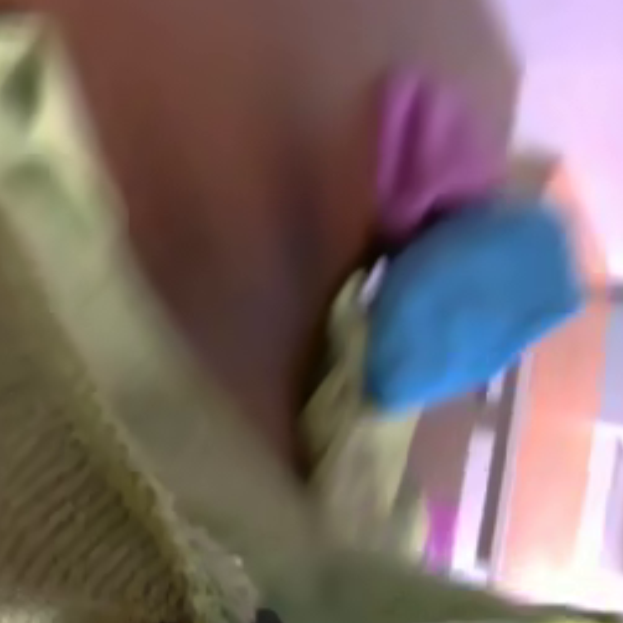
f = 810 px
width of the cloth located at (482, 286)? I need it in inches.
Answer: 3.9 inches or so.
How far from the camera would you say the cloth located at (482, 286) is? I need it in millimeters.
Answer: The cloth located at (482, 286) sits about 507 millimeters away.
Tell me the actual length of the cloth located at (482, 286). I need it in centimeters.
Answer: Best guess, 15.8 centimeters.
